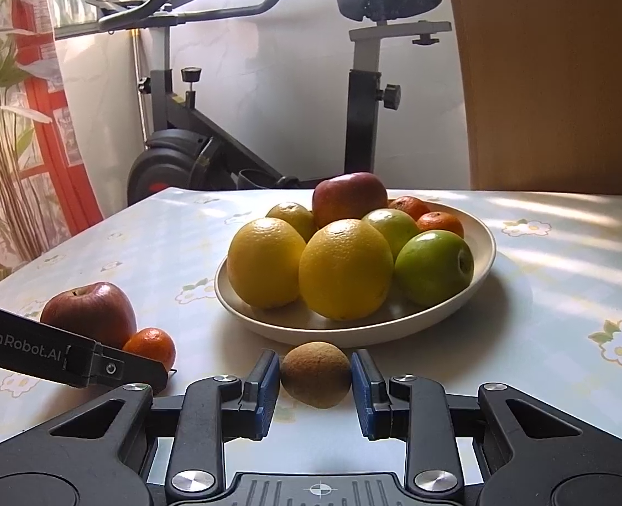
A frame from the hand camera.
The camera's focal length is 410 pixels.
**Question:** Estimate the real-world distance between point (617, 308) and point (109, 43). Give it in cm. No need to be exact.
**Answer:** Around 158 cm.

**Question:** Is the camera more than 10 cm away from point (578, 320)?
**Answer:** yes

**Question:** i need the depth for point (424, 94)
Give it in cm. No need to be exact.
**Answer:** Roughly 101 cm.

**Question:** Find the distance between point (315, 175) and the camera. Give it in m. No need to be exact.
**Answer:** That's 1.26 m.

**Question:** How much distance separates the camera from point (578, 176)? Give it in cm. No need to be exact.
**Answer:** Around 41 cm.

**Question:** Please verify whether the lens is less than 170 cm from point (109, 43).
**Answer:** yes

